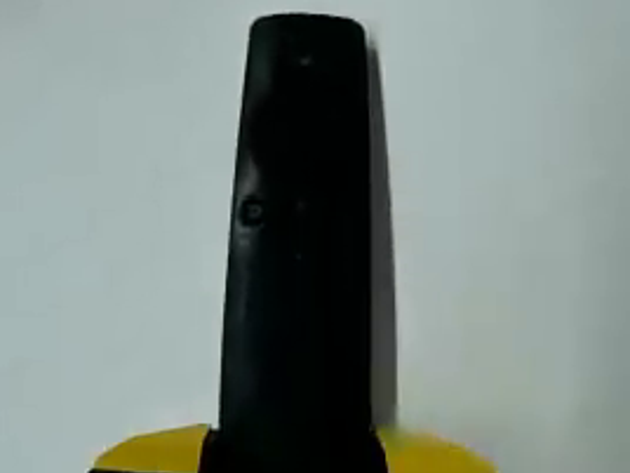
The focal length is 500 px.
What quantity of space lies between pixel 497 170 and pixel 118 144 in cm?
14.0

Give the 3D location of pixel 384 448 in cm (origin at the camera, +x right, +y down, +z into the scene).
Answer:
(1.4, 4.3, 9.4)

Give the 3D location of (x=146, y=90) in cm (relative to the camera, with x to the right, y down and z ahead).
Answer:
(-6.7, -5.7, 18.5)

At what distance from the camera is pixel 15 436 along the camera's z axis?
176mm

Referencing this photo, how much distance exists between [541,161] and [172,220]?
0.120 m

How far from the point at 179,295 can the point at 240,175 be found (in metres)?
0.056

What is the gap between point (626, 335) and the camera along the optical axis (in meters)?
0.112

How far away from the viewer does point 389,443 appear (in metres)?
0.095

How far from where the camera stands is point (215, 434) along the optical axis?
0.347 ft

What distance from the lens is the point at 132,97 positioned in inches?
7.35

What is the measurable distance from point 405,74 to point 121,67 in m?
0.123

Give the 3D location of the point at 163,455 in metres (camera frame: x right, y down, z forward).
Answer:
(-0.030, 0.044, 0.089)

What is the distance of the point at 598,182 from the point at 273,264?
0.091 meters

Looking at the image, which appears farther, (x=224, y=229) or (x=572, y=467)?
(x=224, y=229)

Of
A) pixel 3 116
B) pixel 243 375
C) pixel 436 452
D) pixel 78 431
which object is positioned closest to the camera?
pixel 436 452

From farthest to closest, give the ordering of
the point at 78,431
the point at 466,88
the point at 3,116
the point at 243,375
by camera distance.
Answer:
the point at 3,116 → the point at 78,431 → the point at 466,88 → the point at 243,375

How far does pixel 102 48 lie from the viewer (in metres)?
0.202

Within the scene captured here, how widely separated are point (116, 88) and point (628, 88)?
0.192m

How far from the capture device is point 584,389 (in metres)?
0.113

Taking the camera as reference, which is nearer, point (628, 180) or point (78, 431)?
point (628, 180)

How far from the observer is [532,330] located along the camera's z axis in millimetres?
122

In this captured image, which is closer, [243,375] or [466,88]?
[243,375]

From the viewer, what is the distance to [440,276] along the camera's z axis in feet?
0.437
